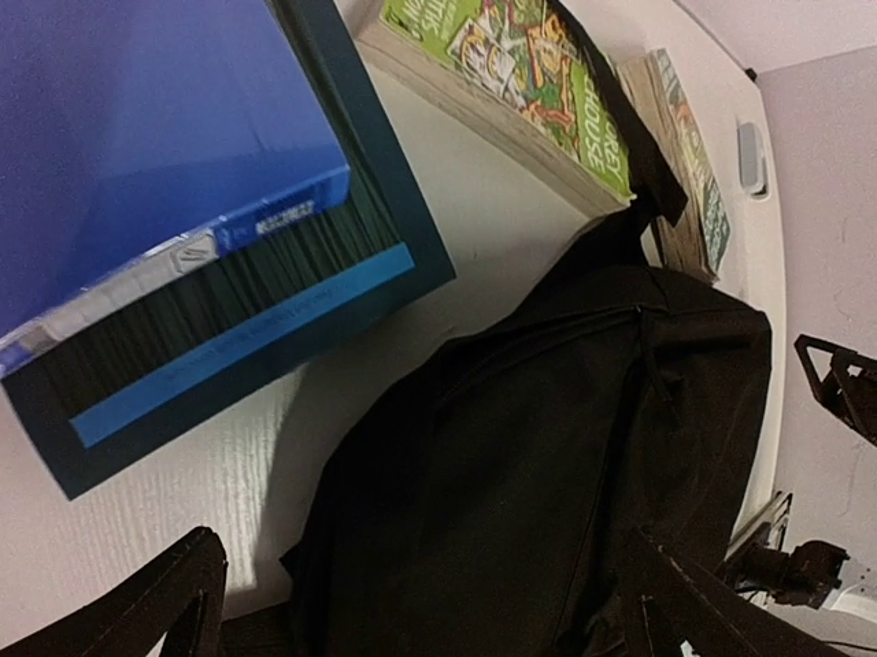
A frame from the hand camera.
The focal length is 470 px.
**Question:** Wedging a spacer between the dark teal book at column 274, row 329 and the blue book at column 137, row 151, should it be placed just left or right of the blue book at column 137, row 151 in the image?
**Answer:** right

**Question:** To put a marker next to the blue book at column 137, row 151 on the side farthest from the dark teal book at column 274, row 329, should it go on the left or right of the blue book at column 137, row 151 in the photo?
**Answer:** left

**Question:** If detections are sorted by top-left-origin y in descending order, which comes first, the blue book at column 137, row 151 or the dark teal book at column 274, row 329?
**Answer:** the dark teal book

